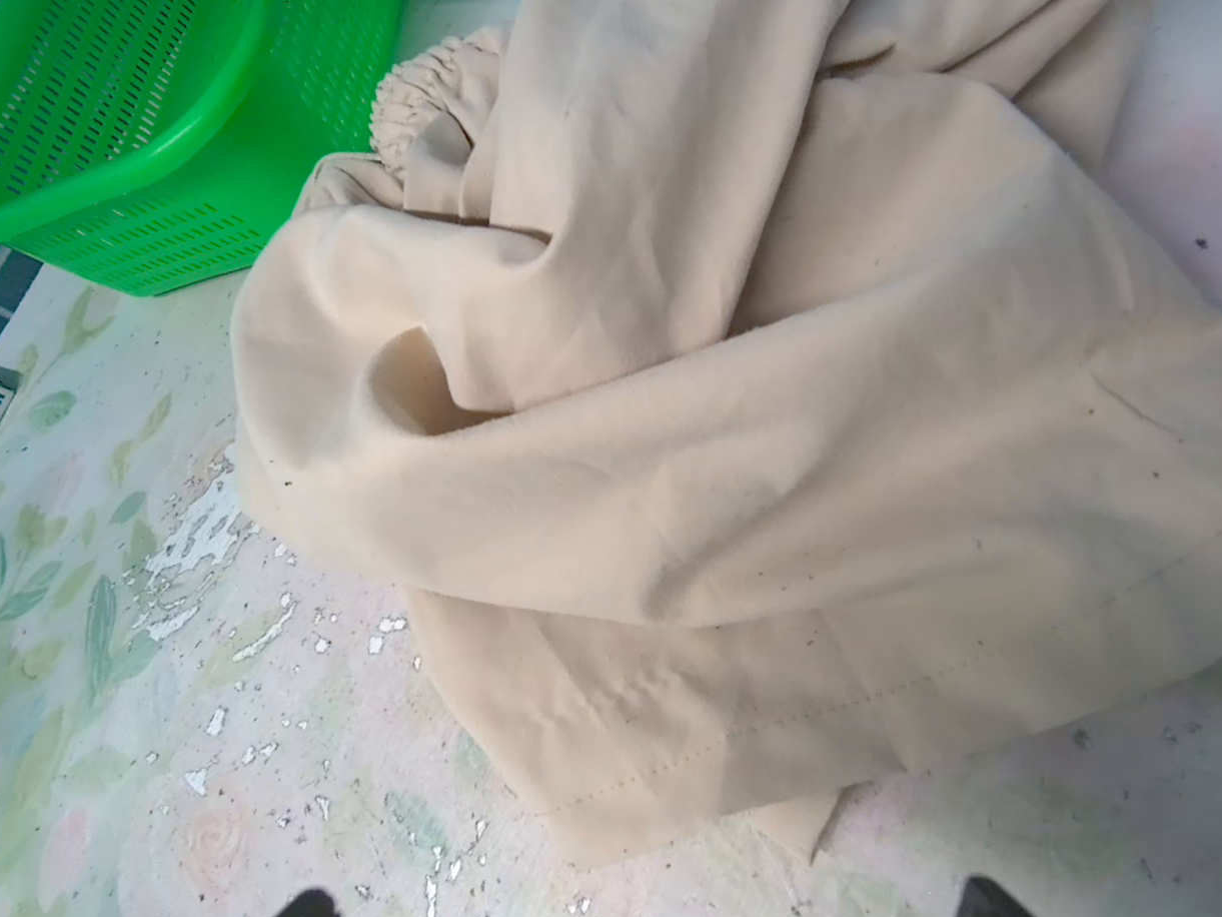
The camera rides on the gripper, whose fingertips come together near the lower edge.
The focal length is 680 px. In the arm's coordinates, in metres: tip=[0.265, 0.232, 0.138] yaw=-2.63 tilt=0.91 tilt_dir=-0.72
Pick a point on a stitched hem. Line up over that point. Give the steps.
Stitched hem: pixel (697, 768)
Spot straight below the gripper: (789, 861)
Error right in the picture ≈ -0.022 m
Error up in the picture ≈ 0.024 m
Picture right, in the arm's axes = (cos(yaw), sin(yaw)) = (cos(-2.63), sin(-2.63)) = (-0.872, -0.490)
Picture up, in the arm's axes = (-sin(yaw), cos(yaw)) = (0.490, -0.872)
Move = error right × picture right + error up × picture up = -0.022 × (-0.872, -0.490) + 0.024 × (0.490, -0.872) = (0.031, -0.010) m
New position = tip + move = (0.265, 0.232) + (0.031, -0.010) = (0.296, 0.222) m
Length of the move = √(0.031² + (-0.010)²) = 0.033 m
Lined up to begin with (within 0.02 m)? 0.033 ≥ 0.02, so no
